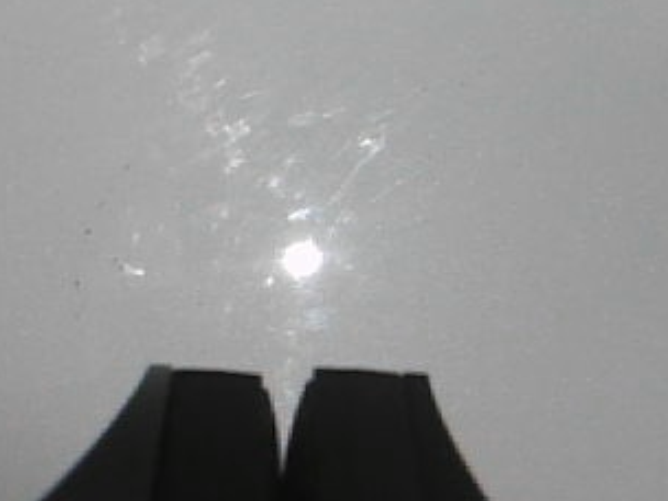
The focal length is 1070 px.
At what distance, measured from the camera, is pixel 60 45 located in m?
0.42

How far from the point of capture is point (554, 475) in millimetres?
317

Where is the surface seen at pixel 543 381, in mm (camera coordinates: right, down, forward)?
(63, 39, 332)

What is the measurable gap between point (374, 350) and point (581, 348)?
0.208 feet

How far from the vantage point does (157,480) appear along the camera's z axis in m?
0.09

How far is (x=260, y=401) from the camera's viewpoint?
0.11m

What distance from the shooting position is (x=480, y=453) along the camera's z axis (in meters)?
0.32

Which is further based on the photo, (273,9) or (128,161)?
(273,9)

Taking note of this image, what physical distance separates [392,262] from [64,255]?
0.371ft

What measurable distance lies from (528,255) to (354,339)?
0.06 metres

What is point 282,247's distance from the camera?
0.36m

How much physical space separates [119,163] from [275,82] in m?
0.07

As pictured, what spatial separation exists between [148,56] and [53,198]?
7.1 centimetres

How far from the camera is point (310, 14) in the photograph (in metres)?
0.42

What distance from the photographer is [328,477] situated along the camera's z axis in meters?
0.10

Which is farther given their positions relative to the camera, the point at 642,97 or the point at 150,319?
the point at 642,97

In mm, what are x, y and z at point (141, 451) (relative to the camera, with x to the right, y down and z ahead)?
(-17, 18, 95)

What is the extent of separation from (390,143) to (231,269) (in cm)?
7.3

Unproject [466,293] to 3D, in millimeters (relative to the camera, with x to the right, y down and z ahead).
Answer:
(43, 14, 349)

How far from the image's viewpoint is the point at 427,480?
9.6cm

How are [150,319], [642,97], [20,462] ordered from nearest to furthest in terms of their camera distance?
[20,462] → [150,319] → [642,97]

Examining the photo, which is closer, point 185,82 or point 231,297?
point 231,297

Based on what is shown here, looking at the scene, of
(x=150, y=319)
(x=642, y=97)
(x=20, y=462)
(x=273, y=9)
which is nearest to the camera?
(x=20, y=462)
